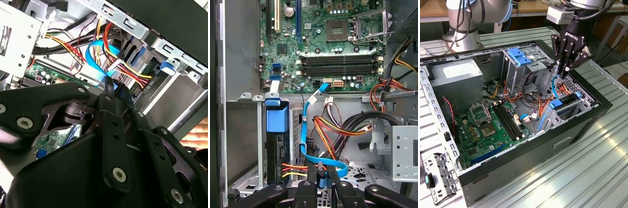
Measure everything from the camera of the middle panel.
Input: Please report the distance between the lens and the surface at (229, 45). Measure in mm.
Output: 258 millimeters.
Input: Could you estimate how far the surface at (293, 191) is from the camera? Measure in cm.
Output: 10.6 centimeters.
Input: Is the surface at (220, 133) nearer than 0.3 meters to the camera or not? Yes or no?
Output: Yes.
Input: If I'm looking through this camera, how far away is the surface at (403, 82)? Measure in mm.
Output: 333 millimeters.
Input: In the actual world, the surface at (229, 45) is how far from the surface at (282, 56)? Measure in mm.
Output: 113 millimeters.
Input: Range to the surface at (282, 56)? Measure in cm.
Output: 35.0 centimeters.
